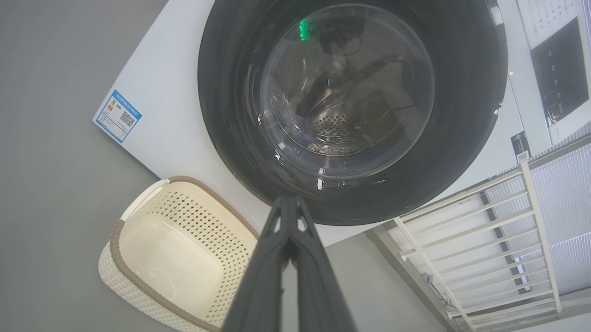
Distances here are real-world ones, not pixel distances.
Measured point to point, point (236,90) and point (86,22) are 55.8 centimetres apart.
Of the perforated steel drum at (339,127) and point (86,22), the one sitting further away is point (86,22).
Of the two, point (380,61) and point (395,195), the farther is point (395,195).
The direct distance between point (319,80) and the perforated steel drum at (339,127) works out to 10.2 centimetres.
